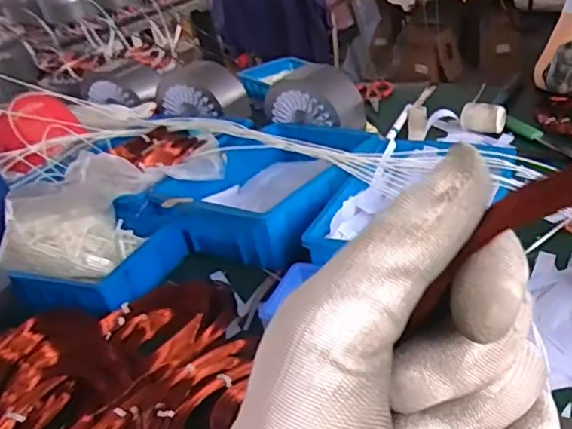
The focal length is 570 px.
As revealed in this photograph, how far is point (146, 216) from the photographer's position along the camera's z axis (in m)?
0.799

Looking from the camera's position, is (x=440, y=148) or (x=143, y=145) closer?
(x=440, y=148)

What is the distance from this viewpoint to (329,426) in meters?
0.133

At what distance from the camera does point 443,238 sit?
0.436 ft

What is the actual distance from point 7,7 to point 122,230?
148.7 cm

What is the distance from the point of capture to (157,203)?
2.626 feet

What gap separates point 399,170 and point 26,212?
0.465 meters

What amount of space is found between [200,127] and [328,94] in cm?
21.3

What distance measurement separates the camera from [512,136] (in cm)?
97.3

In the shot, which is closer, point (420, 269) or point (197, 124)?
point (420, 269)

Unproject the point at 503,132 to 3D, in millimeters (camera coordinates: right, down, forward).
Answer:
(386, -146, 983)

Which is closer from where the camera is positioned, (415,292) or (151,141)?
(415,292)

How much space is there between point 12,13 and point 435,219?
85.06 inches

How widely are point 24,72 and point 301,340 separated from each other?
1.610 metres

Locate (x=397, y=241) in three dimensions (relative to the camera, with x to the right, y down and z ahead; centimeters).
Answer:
(2.7, 0.7, 13.5)

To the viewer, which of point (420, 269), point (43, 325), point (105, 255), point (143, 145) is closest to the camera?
point (420, 269)

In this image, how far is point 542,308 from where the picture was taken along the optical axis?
57.6cm

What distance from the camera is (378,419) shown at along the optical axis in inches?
5.42

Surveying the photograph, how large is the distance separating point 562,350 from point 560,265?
0.487ft

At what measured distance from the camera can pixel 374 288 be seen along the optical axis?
13.3cm

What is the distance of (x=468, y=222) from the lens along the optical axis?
5.29 inches

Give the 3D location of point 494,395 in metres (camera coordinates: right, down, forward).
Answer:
(0.057, 0.049, 0.144)

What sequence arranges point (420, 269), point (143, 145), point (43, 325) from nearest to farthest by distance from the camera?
point (420, 269)
point (43, 325)
point (143, 145)
